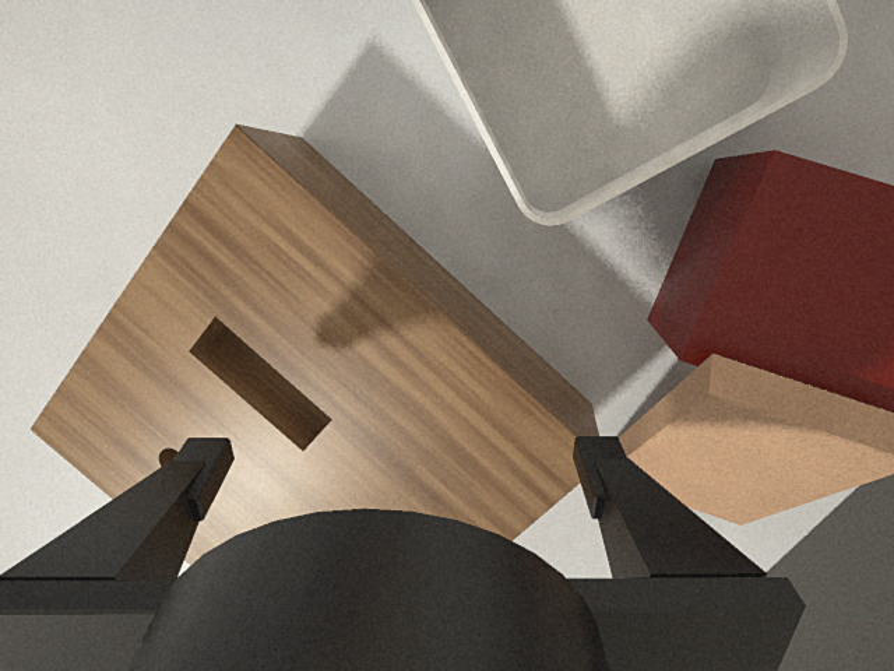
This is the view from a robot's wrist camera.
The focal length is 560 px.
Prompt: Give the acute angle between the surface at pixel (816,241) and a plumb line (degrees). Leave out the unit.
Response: 90

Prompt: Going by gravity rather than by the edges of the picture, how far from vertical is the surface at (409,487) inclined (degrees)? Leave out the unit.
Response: 90

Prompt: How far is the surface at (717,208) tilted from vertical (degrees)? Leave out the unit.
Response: 0

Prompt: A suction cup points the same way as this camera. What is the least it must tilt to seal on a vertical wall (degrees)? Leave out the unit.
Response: 73

